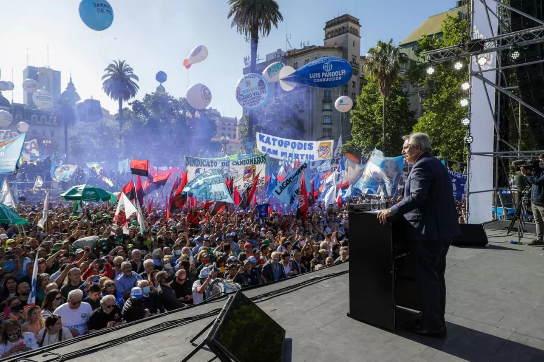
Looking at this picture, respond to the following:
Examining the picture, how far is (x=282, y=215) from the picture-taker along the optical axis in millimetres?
15688

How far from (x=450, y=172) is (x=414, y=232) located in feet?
54.6

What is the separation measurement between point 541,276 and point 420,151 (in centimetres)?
305

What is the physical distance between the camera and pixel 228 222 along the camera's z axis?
13.9 meters

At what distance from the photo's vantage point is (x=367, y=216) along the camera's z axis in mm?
3189

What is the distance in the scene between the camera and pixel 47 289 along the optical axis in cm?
588

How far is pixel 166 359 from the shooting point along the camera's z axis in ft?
8.86

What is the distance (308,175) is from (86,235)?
375 inches

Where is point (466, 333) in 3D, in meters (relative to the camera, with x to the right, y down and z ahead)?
(1.64, 1.29, 3.07)

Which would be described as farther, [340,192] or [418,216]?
[340,192]

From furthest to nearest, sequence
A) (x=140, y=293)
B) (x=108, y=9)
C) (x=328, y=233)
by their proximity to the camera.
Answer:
(x=108, y=9) > (x=328, y=233) > (x=140, y=293)

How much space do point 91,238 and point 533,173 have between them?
10.8 m

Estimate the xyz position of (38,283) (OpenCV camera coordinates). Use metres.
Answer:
(-4.19, 1.83, 6.50)

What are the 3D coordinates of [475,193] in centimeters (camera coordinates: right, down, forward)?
(585, 37, 1041)

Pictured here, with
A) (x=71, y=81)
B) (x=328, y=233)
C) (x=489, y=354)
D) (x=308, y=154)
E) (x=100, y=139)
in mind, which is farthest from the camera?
(x=71, y=81)

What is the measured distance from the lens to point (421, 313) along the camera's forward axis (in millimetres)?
3178

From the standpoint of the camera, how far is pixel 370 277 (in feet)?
10.5

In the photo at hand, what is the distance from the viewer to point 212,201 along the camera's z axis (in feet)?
52.7

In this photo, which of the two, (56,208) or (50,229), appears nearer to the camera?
(50,229)

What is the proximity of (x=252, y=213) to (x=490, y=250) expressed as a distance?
32.6 ft

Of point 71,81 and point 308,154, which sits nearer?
point 308,154

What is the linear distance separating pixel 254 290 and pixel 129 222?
9696 mm

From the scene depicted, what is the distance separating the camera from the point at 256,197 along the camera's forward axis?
16578 millimetres
